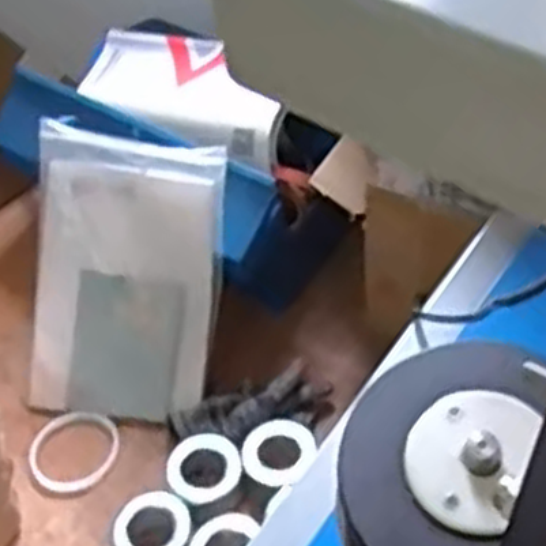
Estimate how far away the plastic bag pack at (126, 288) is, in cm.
99.7
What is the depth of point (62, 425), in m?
0.969
